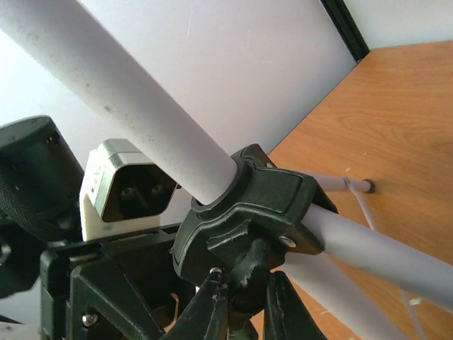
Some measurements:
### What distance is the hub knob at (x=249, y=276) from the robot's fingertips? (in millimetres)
13 mm

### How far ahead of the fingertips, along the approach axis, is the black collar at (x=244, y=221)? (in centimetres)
0.8 cm

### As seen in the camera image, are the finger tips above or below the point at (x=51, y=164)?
below

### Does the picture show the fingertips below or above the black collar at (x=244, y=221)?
below

